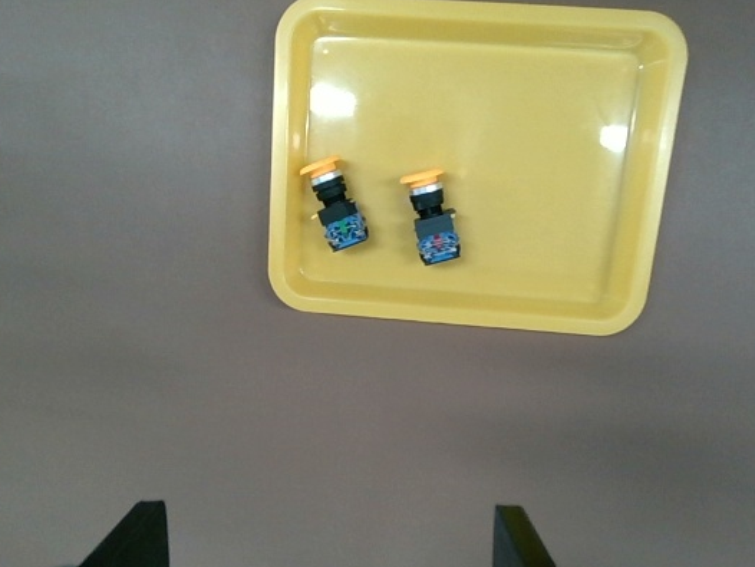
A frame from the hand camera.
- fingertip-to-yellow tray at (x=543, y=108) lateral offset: right 16.3 centimetres
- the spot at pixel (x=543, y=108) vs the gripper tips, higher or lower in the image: higher
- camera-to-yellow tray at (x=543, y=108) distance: 48.1 centimetres
